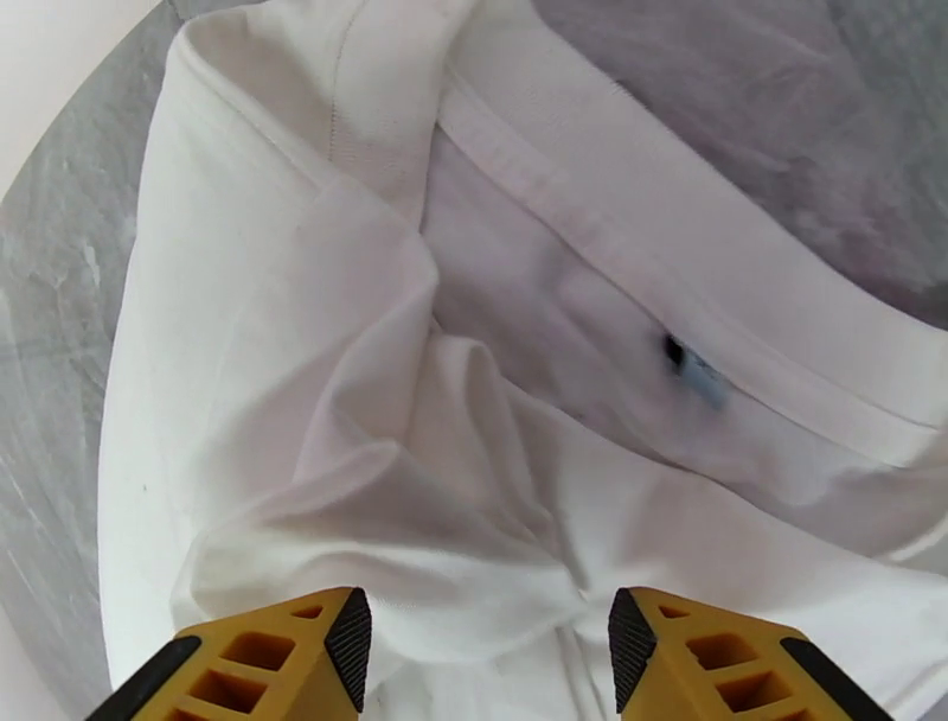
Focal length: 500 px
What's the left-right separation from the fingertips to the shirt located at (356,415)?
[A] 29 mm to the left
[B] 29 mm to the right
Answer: A
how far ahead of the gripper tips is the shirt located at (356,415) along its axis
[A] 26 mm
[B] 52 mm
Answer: A
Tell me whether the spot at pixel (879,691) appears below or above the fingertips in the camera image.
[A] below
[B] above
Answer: A
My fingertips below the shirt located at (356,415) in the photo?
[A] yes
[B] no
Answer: A
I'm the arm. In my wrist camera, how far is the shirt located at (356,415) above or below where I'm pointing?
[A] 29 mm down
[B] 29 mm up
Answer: B
